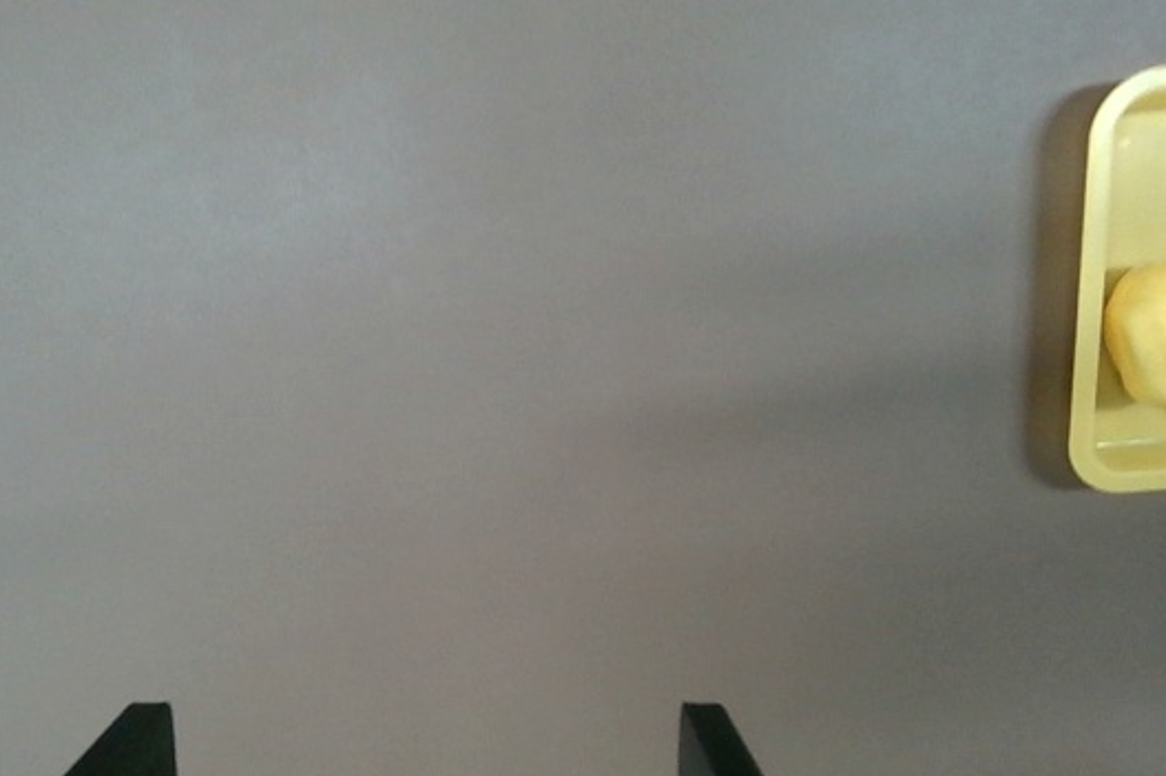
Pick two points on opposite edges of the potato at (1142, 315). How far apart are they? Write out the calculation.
True span ≈ 8.5 cm
Opposite edges: (1142, 268), (1142, 403)
Span in pixels = 403 - 268 = 135 px
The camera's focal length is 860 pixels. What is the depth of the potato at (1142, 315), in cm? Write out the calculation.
Depth = focal length · true span / span in pixels = 860 · 8.5 / 135 = 54.1 cm
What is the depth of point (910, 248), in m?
0.55
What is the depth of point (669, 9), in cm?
53.3
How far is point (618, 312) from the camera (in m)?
0.58
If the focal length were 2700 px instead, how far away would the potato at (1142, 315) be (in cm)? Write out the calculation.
Depth = focal length · true span / span in pixels = 2700 · 8.5 / 135 = 170.0 cm
